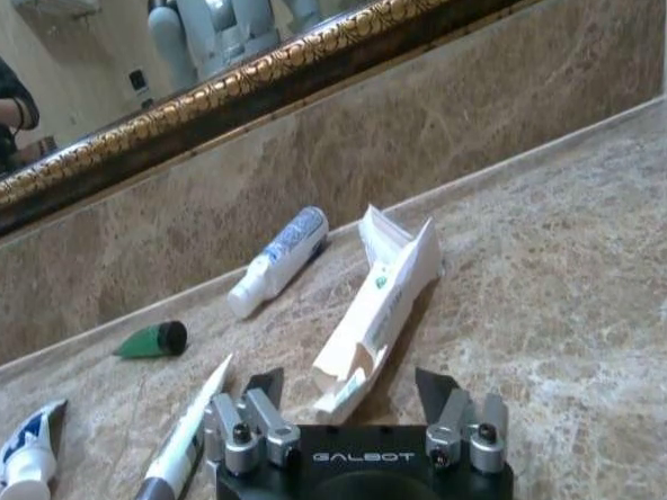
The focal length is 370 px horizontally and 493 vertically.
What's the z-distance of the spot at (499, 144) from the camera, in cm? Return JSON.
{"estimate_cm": 44.2}
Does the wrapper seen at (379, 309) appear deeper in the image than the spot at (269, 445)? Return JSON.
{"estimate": true}
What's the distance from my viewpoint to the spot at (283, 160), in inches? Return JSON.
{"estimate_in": 17.9}
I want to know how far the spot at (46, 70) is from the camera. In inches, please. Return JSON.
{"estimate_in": 81.3}
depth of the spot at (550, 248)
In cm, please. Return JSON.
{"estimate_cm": 28.7}
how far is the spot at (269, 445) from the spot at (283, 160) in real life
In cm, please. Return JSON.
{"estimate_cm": 36.0}
